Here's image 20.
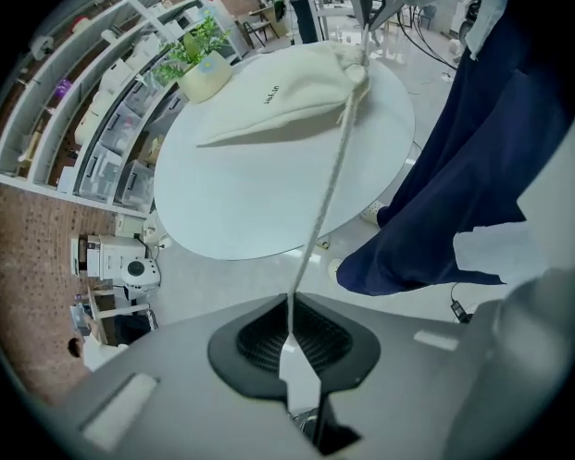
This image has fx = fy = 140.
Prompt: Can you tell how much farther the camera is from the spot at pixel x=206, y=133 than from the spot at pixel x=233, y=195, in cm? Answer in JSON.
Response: {"answer_cm": 2.8}

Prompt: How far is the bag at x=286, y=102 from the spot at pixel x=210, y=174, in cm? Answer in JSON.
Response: {"answer_cm": 14.2}

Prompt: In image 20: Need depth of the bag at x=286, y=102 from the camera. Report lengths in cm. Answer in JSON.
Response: {"answer_cm": 14.0}

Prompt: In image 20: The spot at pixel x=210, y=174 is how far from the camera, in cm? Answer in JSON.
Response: {"answer_cm": 17.6}

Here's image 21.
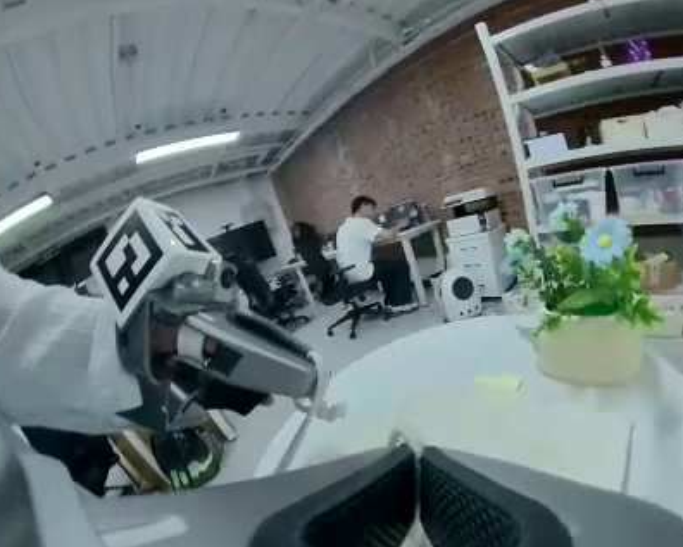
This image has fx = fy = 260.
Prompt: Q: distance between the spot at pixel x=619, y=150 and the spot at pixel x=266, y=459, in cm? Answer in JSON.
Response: {"answer_cm": 188.0}

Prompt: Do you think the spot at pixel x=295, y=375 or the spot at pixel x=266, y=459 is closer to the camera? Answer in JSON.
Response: {"answer": "spot at pixel x=295, y=375"}

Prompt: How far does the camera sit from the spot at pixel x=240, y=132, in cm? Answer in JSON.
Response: {"answer_cm": 309.3}

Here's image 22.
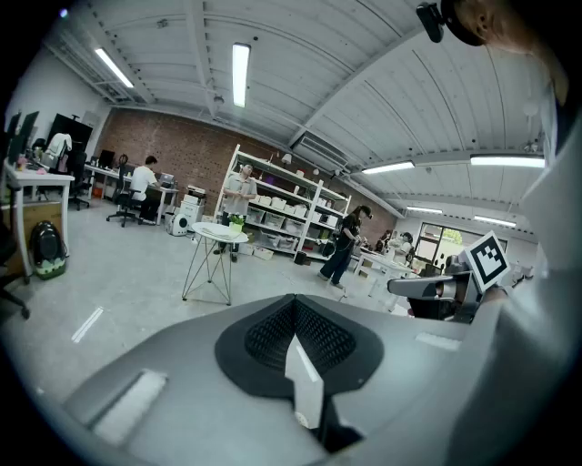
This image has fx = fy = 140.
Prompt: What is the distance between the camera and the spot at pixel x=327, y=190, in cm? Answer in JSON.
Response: {"answer_cm": 321.1}

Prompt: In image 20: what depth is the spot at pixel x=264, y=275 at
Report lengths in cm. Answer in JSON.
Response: {"answer_cm": 83.4}

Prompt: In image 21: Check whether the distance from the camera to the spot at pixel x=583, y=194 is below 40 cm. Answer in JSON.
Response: {"answer": false}

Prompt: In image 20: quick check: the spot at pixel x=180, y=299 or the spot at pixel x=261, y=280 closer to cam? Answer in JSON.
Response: {"answer": "spot at pixel x=261, y=280"}

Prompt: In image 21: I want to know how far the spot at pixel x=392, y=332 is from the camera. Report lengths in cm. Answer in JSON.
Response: {"answer_cm": 214.1}

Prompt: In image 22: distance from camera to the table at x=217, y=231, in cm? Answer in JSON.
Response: {"answer_cm": 100.9}

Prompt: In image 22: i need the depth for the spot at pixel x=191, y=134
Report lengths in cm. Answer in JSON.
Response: {"answer_cm": 241.1}

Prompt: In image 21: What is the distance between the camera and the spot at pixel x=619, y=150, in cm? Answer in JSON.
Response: {"answer_cm": 85.0}

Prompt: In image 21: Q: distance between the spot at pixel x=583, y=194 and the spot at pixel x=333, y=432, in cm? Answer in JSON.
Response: {"answer_cm": 157.9}

